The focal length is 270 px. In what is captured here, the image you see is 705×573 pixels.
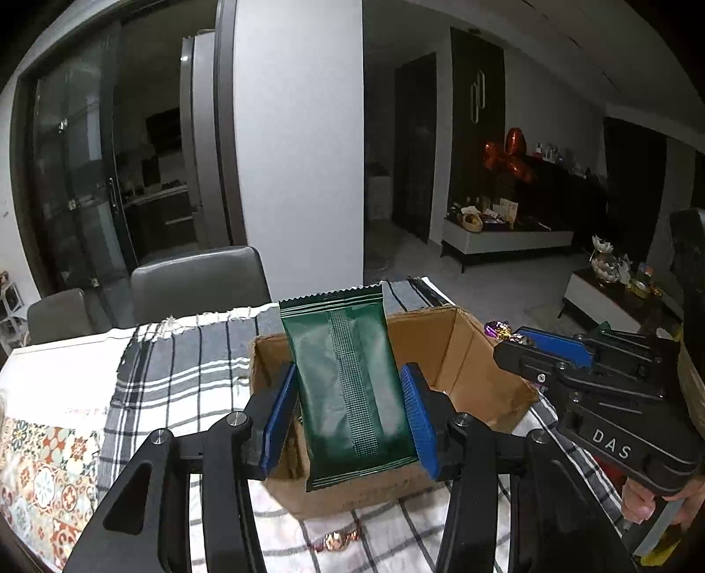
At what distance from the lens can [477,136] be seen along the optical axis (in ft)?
6.311

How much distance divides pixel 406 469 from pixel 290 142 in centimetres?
124.2

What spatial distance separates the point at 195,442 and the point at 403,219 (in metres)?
3.393

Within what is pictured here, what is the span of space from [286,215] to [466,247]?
5.114ft

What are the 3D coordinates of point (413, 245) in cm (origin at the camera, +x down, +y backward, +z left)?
(-56.9, -275.8, -67.5)

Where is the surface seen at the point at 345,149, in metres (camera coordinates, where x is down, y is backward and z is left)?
(-0.705, -1.130, 0.017)

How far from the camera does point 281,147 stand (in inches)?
41.07

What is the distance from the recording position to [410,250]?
2.637 meters

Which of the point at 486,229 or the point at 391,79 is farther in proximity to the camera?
the point at 391,79

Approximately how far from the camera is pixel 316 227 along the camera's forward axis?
130.5 centimetres

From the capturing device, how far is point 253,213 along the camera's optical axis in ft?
3.848

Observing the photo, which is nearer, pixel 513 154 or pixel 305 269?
pixel 305 269

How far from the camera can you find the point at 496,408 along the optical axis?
23.9 centimetres

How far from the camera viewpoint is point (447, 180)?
2192 mm

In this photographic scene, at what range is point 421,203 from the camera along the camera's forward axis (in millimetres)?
2746

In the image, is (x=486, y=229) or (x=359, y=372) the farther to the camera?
(x=486, y=229)

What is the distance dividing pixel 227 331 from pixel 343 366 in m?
0.450

